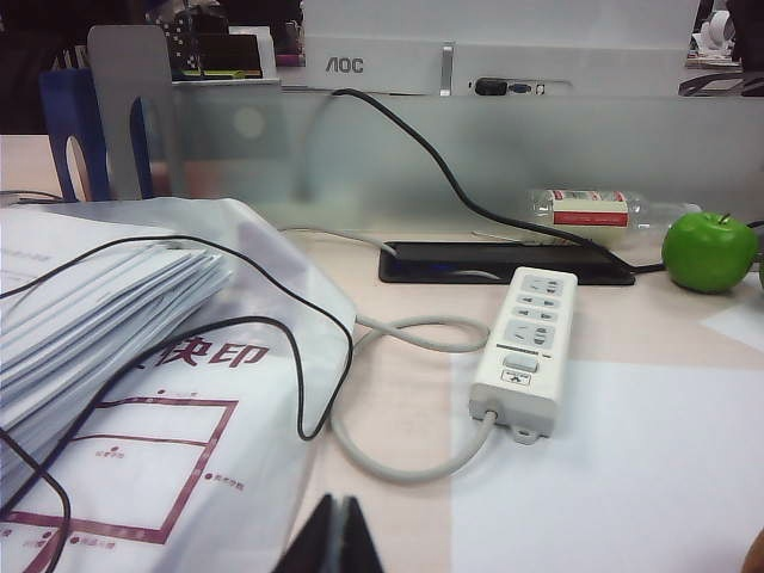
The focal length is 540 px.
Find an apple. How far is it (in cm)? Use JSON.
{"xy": [709, 247], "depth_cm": 50.8}
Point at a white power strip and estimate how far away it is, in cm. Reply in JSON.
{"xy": [518, 381], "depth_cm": 34.9}
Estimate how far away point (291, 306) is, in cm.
42.5
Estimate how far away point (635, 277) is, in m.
0.57
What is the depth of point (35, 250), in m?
0.41
